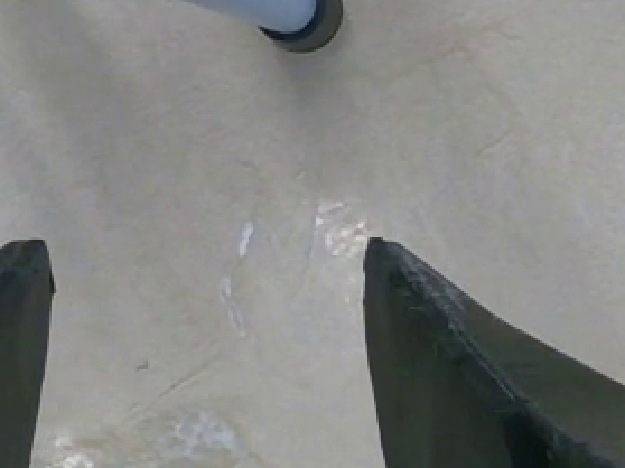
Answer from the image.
Please report the distance between the lens and the surface at [350, 202]. In mm, please. Reply in plain English.
The surface at [350, 202] lies at roughly 259 mm from the camera.
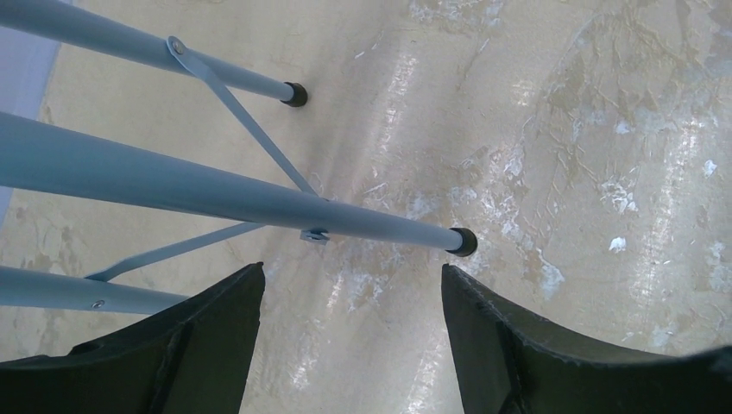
Please report the distance between the lens and the surface at [699, 362]. In mm, please. Reply in plain English.
The surface at [699, 362] lies at roughly 37 mm from the camera.
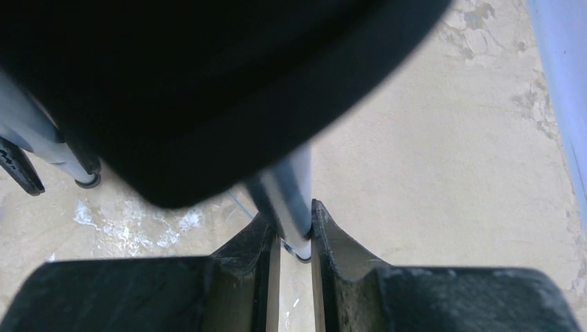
Please report the distance between the lens and the surface at [118, 252]. In mm, please. Reply in plain English.
The surface at [118, 252] lies at roughly 288 mm from the camera.
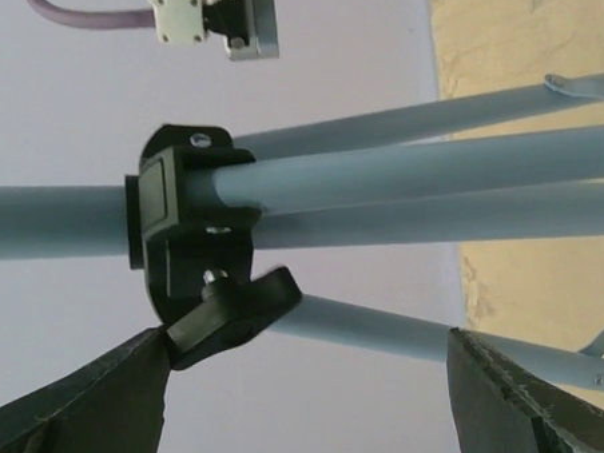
Please report the distance between the lens and the surface at [209, 309]. In mm, please. Reply in plain English.
The surface at [209, 309] lies at roughly 139 mm from the camera.
